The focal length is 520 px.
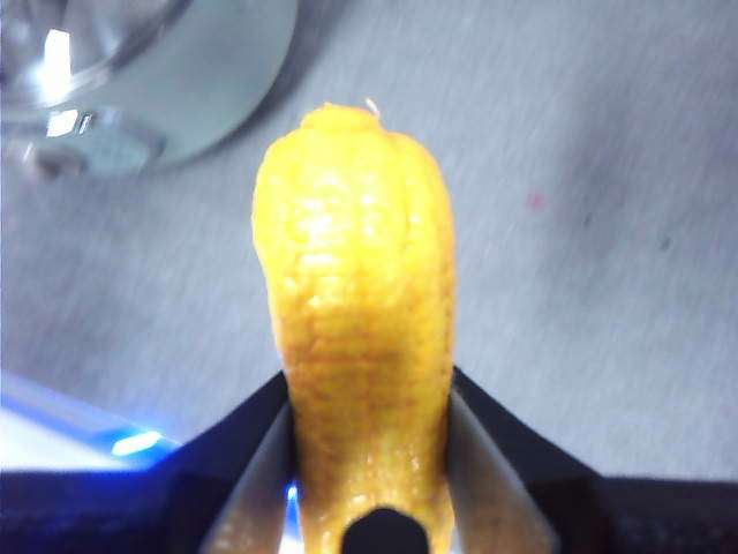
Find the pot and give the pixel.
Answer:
(138, 80)

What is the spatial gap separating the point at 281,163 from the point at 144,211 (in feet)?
1.11

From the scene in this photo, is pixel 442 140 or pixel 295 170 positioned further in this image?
pixel 442 140

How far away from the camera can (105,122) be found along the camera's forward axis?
11.28 inches

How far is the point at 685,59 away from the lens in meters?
0.36

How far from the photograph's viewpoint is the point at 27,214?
407mm

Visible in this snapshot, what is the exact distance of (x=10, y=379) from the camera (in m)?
0.40

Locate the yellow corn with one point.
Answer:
(356, 313)

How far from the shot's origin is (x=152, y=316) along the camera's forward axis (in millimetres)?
393

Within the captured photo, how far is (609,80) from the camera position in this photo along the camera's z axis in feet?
1.20

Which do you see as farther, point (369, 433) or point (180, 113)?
point (180, 113)

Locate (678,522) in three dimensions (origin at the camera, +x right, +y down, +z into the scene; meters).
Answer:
(0.031, 0.026, 0.054)

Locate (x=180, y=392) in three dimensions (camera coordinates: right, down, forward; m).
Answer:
(-0.147, 0.088, 0.389)

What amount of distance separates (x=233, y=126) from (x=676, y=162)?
1.005 ft

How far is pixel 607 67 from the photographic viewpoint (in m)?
0.37

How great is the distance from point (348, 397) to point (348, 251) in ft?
0.09

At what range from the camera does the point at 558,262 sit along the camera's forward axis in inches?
14.35

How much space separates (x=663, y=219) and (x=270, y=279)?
0.34 m

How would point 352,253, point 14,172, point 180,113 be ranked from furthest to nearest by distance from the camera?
point 14,172
point 180,113
point 352,253
